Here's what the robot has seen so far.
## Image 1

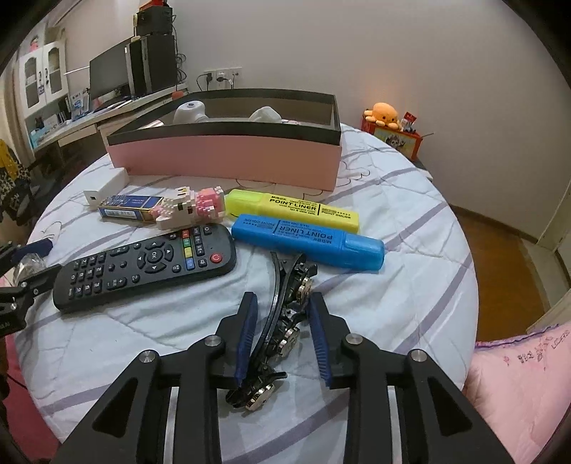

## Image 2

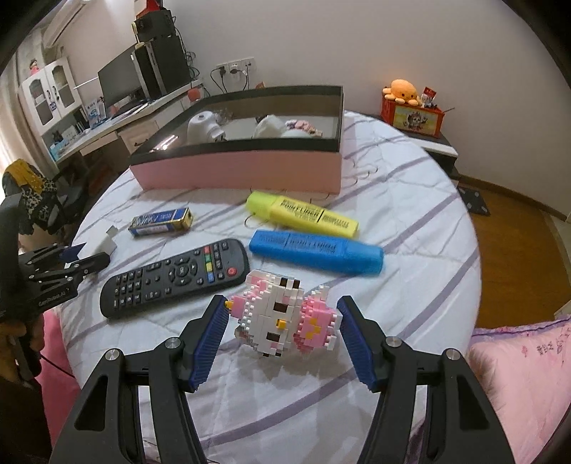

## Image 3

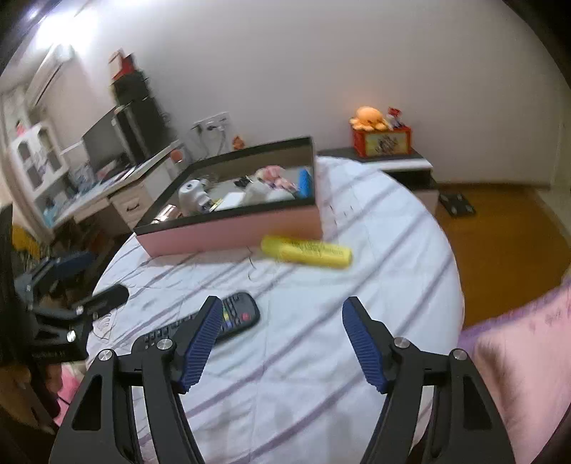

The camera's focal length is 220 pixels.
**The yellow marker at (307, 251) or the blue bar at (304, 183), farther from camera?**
The blue bar is the more distant one.

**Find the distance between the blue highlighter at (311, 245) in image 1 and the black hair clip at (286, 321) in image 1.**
That's roughly 5.0 cm.

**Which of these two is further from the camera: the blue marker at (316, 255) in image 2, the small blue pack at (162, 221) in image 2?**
I think the small blue pack.

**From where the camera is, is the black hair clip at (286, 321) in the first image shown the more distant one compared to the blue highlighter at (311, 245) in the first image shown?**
No

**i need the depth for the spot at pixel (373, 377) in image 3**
Maybe 6.8 cm.

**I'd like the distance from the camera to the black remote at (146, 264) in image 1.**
It's 12.1 cm away.

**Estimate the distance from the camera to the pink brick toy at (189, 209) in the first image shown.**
The pink brick toy at (189, 209) in the first image shown sits about 14.3 cm away.

